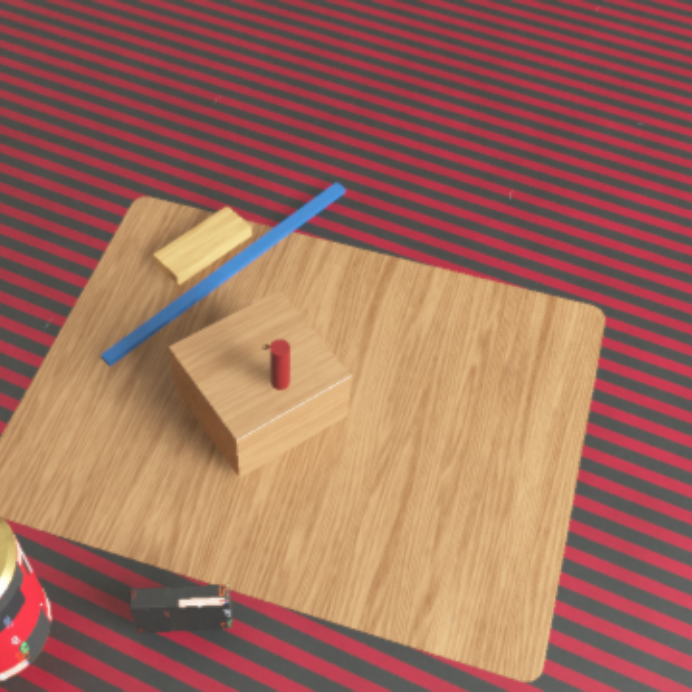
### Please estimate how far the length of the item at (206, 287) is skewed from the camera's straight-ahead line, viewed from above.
40 degrees

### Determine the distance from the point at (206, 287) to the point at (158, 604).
11.1 inches

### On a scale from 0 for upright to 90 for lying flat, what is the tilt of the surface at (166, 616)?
1 degree

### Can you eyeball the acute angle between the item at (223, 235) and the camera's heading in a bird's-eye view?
42 degrees

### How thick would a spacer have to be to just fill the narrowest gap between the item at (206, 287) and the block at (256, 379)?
1.9 inches

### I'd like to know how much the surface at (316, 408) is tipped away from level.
89 degrees

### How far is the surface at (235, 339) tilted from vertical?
90 degrees

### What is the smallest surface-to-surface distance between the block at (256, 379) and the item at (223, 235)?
3.3 inches

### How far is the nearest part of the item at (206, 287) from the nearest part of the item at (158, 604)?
7.8 inches

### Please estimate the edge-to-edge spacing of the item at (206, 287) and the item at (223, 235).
0.4 inches

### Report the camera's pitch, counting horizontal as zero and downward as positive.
55 degrees

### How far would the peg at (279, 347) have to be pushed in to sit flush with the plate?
1.7 inches

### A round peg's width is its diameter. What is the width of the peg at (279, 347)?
0.5 inches

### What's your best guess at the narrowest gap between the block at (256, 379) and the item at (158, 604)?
3.8 inches

